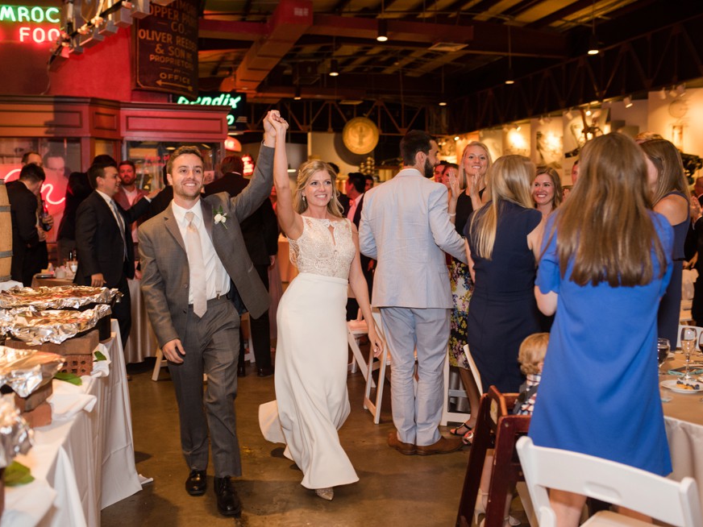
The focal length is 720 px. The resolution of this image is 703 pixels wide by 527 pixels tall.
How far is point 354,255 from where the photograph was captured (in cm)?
383

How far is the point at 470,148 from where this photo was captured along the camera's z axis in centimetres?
458

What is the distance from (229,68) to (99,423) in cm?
1629

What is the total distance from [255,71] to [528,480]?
1262 cm

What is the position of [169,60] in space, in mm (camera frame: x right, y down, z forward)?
(-2222, -2477, 8836)

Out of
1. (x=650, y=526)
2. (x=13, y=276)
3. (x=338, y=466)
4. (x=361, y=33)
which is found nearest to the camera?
(x=650, y=526)

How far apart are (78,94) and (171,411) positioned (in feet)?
16.0

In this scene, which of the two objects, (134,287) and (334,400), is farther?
(134,287)

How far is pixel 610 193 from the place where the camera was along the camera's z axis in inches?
86.7

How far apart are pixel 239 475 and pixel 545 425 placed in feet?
5.96

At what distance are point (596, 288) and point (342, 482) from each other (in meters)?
1.86

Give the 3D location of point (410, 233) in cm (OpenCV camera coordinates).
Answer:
(34, -18, 421)

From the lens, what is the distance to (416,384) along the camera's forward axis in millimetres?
4736

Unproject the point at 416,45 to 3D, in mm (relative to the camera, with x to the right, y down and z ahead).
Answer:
(1101, -3700, 12285)

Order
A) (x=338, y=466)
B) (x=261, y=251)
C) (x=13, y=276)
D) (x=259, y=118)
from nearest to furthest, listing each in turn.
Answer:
(x=338, y=466) < (x=13, y=276) < (x=261, y=251) < (x=259, y=118)

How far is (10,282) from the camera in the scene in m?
3.15

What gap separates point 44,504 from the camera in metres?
1.50

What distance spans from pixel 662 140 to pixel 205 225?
219 centimetres

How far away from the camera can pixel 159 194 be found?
5.96 meters

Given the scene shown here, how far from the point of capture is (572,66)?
12.8 meters

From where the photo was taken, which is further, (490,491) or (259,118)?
(259,118)

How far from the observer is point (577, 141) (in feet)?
40.2

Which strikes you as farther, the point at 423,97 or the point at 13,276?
the point at 423,97
